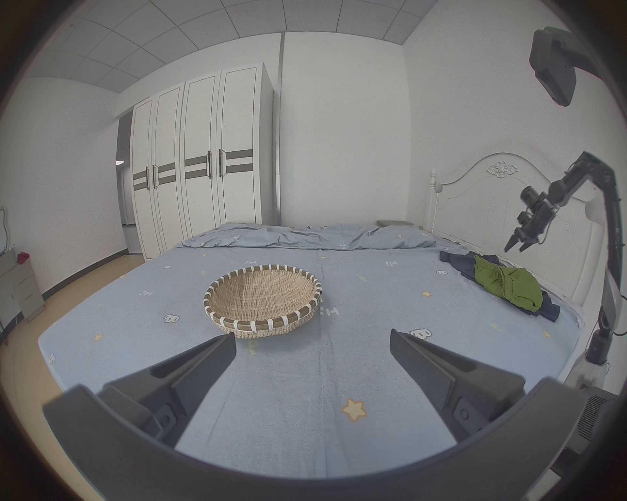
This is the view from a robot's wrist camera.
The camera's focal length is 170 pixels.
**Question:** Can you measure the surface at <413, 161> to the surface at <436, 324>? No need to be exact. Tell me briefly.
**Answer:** Straight line: 1985 mm.

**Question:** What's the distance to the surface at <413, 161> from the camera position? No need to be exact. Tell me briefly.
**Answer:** I'd estimate 1654 mm.

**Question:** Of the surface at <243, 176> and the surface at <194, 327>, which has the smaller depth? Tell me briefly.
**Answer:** The surface at <194, 327> is closer to the camera.

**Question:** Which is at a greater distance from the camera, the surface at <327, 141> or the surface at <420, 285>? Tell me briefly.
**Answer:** It would be the surface at <327, 141>.

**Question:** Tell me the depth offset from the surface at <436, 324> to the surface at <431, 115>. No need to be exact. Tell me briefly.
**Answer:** About 796 mm.

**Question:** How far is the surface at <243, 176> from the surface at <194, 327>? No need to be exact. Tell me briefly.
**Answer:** About 1280 mm, straight-line.

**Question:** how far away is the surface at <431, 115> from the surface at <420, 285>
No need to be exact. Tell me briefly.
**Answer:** Just about 1742 mm.

